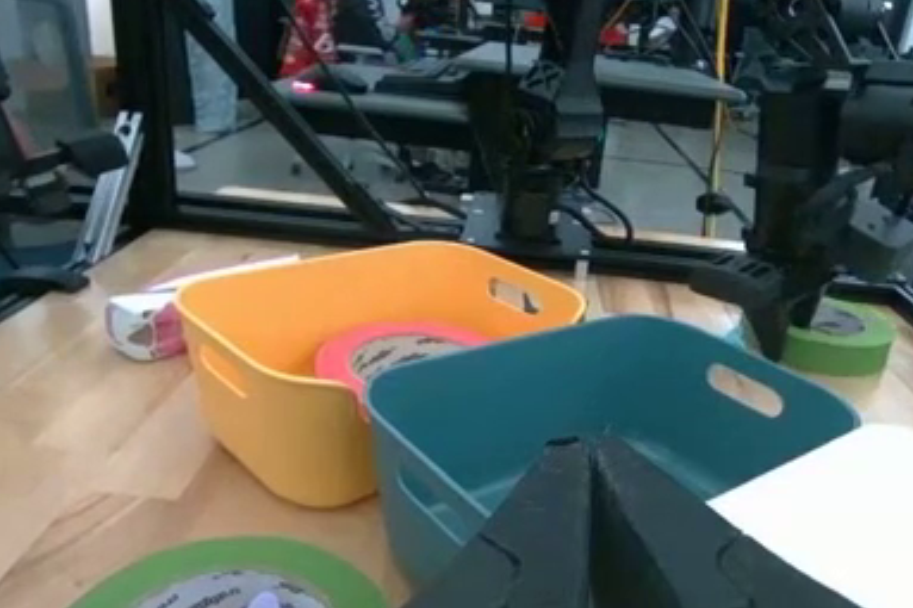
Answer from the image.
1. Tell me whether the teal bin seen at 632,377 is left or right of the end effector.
right
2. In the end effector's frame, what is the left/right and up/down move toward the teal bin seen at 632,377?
right 5.5 cm, down 12.3 cm
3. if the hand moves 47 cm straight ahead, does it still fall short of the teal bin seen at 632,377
no
